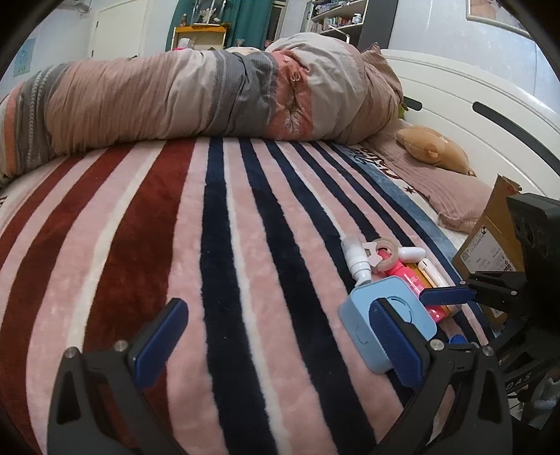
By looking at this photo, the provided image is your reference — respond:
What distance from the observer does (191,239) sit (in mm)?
216

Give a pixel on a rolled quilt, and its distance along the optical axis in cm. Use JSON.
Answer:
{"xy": [196, 95], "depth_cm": 35.8}

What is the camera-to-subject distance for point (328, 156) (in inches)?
20.55

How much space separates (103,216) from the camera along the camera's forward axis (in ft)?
0.673

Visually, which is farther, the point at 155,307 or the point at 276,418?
the point at 155,307

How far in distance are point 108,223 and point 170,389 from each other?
20.4 cm

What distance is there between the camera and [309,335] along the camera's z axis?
16.2 cm

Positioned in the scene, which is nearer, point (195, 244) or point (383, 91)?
point (195, 244)

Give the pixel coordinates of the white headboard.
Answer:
(490, 116)

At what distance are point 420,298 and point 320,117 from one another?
1.621 feet

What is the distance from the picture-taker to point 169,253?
19.5 cm

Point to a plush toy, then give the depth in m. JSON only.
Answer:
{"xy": [434, 149], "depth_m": 0.433}

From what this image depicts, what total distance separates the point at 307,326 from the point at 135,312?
0.475 ft

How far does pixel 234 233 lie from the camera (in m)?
0.235

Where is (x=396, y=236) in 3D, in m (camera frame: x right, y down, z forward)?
(0.183, -0.001, 0.300)

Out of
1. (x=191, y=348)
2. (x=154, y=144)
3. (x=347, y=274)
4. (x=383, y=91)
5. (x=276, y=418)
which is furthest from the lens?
(x=383, y=91)

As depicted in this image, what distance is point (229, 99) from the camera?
39.7 cm

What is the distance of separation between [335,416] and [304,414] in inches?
0.95

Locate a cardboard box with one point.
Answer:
(490, 245)

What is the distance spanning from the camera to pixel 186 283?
0.174 m

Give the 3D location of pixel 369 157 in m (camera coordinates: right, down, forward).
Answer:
(0.282, -0.248, 0.596)
